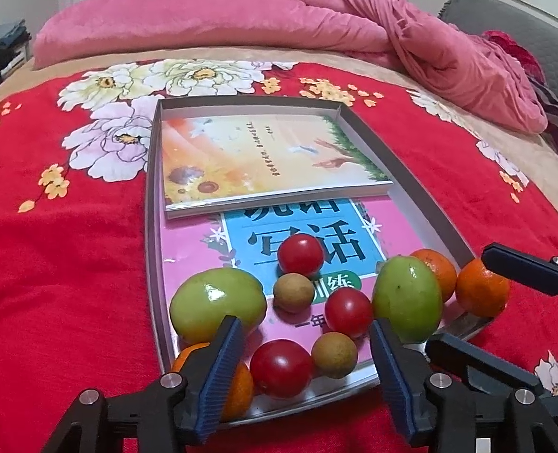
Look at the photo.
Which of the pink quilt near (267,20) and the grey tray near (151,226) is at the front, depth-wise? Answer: grey tray
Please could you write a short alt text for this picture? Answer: Colourful round fruit-like items and two books sit in a grey container on red floral fabric, seen past dark gripper fingers.
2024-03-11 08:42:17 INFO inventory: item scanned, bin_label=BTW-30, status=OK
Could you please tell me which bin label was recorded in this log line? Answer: The recorded bin label is BTW-30.
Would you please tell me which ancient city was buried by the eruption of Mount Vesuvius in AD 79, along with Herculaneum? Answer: Pompeii
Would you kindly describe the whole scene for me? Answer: A shallow grey container holds two books and an assortment of round red, green, orange and brown items that look like fruit. It rests on red fabric with a floral print, with pink bedding behind it. Dark gripper parts reach in from the bottom and right edges.
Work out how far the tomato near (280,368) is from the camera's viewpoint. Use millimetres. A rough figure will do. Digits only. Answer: 122
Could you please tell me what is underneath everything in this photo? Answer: A red floral fabric
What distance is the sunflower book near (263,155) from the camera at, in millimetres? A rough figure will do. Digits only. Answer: 265
